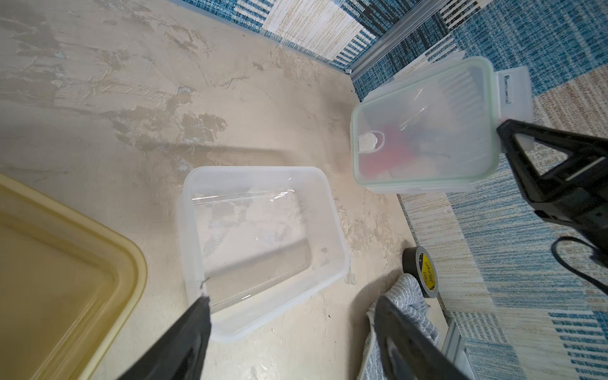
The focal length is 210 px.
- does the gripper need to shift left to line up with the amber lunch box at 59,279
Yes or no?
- Yes
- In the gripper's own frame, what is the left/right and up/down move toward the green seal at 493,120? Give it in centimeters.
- In the gripper's own frame, pointing the fingers straight at the green seal at 493,120 calls for a shift of 22.9 centimeters right and 3.9 centimeters up.
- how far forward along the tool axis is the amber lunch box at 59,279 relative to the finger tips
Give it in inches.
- The gripper's remaining advance to be level with the amber lunch box at 59,279 is 1.9 inches.
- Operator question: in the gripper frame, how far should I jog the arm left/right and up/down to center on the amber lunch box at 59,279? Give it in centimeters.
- Aligning the claw with the amber lunch box at 59,279 in the gripper frame takes 17.4 centimeters left and 4.2 centimeters down.
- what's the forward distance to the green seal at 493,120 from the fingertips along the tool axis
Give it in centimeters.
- The approach-axis offset between the TCP and the green seal at 493,120 is 18.5 centimeters.
